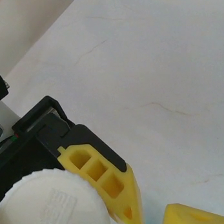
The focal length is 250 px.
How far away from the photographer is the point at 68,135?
0.148 m

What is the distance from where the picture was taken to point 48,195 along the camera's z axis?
8.7 cm

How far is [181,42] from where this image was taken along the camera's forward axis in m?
0.507

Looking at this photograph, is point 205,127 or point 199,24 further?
point 199,24

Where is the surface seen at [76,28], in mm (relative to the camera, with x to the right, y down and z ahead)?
(-94, -215, 654)

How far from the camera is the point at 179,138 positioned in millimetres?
419

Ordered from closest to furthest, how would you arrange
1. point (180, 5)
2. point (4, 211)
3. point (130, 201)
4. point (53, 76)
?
point (4, 211), point (130, 201), point (180, 5), point (53, 76)

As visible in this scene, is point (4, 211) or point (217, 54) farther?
point (217, 54)

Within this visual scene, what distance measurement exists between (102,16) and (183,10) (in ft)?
0.634

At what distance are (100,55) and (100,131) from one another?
187mm

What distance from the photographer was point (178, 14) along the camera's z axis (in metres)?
0.544

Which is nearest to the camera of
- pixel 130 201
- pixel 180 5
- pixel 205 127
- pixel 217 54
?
pixel 130 201

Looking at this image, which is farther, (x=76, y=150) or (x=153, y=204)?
(x=153, y=204)

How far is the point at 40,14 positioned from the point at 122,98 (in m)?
0.431

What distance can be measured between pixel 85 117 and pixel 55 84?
0.435ft

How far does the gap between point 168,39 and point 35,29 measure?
1.396 feet

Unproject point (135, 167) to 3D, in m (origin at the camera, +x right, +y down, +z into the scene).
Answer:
(0.037, 0.090, 0.421)

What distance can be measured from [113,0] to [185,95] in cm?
34.0

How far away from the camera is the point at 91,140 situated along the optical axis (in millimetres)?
145

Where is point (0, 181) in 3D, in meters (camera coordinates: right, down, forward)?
(-0.065, 0.041, 0.140)

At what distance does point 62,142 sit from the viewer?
0.145 meters

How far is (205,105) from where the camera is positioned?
0.430 metres

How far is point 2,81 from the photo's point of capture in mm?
116
